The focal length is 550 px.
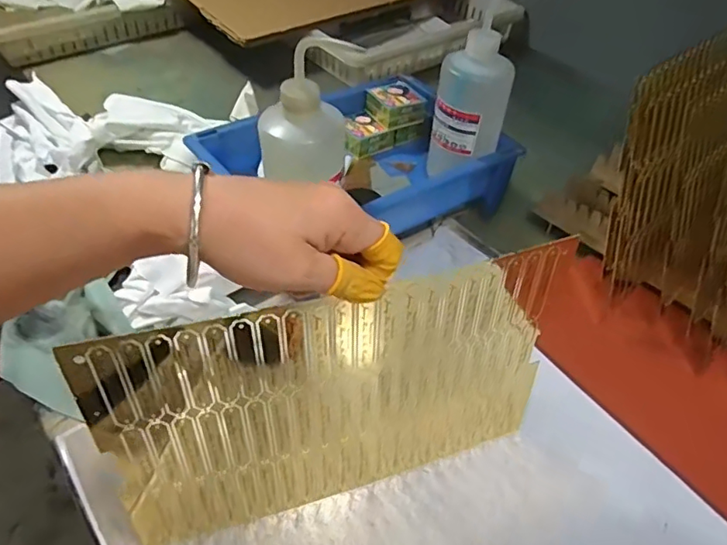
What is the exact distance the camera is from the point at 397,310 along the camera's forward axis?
307 millimetres

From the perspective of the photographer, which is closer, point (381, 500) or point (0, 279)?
point (0, 279)

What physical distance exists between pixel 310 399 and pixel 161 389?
87 millimetres

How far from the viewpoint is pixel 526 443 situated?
17.38 inches

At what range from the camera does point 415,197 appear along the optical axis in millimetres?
553

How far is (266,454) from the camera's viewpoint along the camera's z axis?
0.348 metres

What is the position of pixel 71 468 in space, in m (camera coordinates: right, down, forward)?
(-0.219, 0.147, 0.409)

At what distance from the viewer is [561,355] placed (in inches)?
22.48

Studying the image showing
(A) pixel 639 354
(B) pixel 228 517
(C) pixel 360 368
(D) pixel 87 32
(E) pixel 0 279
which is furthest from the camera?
(D) pixel 87 32

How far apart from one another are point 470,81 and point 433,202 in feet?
0.414

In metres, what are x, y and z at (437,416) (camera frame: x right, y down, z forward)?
(0.053, 0.104, 0.393)

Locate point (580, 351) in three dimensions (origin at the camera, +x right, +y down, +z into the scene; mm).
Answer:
(224, 81, 564)

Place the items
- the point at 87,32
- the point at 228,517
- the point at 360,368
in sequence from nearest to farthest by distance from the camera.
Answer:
the point at 360,368
the point at 228,517
the point at 87,32

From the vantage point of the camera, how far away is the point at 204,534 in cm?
37.7

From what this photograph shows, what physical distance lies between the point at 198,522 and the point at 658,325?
0.445 metres

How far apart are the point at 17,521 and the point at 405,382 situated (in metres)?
1.144

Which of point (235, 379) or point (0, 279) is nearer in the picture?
point (0, 279)

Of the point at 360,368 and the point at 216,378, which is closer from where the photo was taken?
the point at 216,378

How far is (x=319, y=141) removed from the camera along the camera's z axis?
0.448m

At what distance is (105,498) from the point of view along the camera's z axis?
0.392 meters

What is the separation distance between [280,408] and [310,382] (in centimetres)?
2.6

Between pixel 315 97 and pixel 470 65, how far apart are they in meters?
0.194

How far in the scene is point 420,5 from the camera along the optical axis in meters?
1.129
